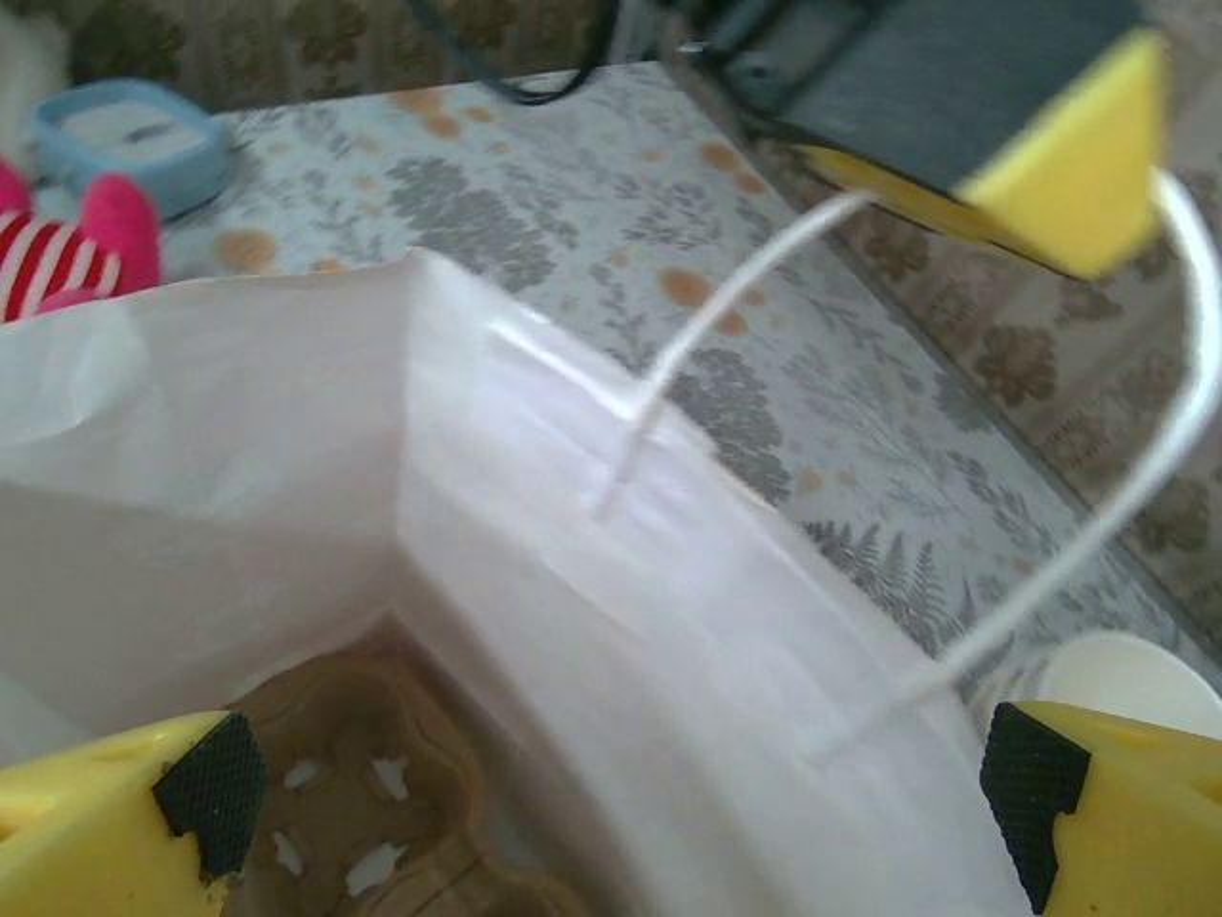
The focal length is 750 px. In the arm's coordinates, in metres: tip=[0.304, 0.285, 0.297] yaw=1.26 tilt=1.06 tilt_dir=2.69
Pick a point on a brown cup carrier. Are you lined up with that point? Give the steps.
Brown cup carrier: at (354, 803)
Spot straight below the gripper: (469, 903)
Offset right in the image: about -0.052 m
Offset up in the image: about 0.041 m
Image right, in the arm's axes = (cos(yaw), sin(yaw)) = (cos(1.26), sin(1.26)) = (0.306, 0.952)
Image up, in the arm's axes = (-sin(yaw), cos(yaw)) = (-0.952, 0.306)
Move = offset right * image right + offset up * image up = -0.052 * (0.306, 0.952) + 0.041 * (-0.952, 0.306) = (-0.055, -0.037) m
New position = tip + move = (0.304, 0.285) + (-0.055, -0.037) = (0.249, 0.248) m
Length of the move = sqrt((-0.055)^2 + (-0.037)^2) = 0.066 m
Lined up (within 0.02 m)? 0.066 >= 0.02, so no
